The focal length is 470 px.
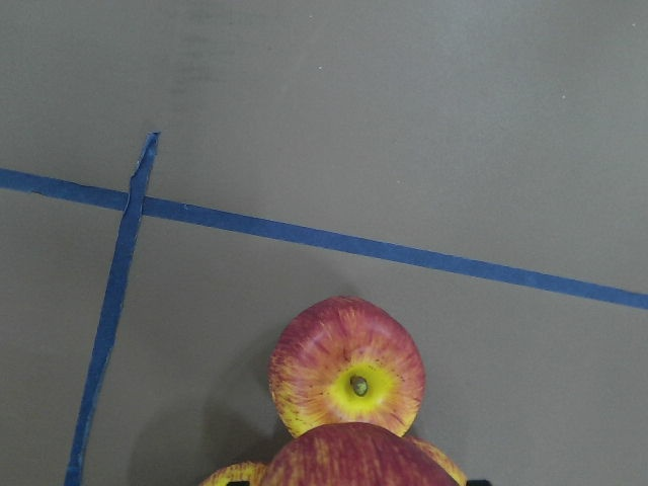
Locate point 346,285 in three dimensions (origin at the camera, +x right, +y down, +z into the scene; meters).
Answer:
(0.013, 0.022, 0.260)

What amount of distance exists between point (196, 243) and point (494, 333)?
0.577 feet

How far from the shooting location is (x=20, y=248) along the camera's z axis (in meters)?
0.236

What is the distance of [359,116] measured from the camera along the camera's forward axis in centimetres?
26.7

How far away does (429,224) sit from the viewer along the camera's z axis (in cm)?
27.0

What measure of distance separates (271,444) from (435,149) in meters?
0.188

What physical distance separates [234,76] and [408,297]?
0.155 meters

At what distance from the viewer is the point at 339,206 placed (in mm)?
264

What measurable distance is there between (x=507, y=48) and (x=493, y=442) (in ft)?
0.770

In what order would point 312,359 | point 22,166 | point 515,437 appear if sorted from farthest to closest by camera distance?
point 515,437 > point 22,166 > point 312,359

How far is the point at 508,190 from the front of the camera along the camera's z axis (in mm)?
280

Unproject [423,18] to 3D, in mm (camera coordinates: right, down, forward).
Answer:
(58, -133, 275)

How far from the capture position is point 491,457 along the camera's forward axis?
27.1 cm

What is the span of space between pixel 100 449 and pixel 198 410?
5.1 centimetres

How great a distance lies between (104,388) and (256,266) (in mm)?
98

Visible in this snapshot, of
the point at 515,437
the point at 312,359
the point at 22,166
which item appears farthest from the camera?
the point at 515,437

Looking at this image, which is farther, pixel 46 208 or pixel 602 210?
pixel 602 210

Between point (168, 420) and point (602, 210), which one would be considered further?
point (602, 210)

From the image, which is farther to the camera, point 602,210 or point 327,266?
point 602,210

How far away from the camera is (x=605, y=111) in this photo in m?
0.294

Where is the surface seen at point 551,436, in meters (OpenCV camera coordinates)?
(0.135, 0.114, 0.279)

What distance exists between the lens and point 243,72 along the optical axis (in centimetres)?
25.8

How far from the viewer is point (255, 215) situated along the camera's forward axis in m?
0.256
